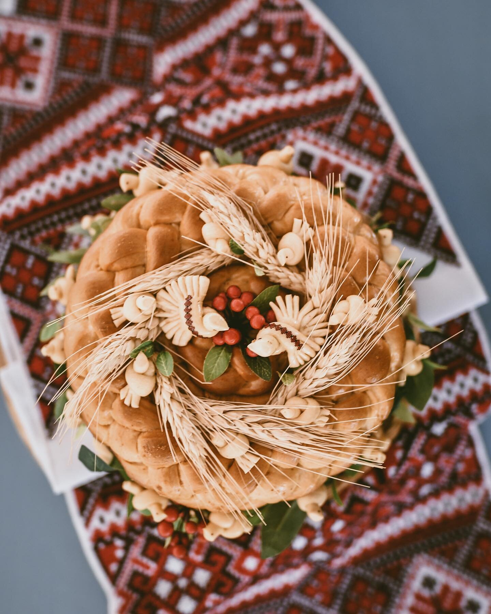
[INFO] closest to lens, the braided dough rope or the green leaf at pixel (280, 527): the braided dough rope
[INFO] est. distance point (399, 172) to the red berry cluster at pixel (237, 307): 36.7 centimetres
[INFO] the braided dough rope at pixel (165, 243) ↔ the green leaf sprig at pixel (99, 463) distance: 21.4 centimetres
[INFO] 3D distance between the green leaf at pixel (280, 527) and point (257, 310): 22.7 centimetres
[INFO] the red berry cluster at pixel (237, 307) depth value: 63.3 centimetres
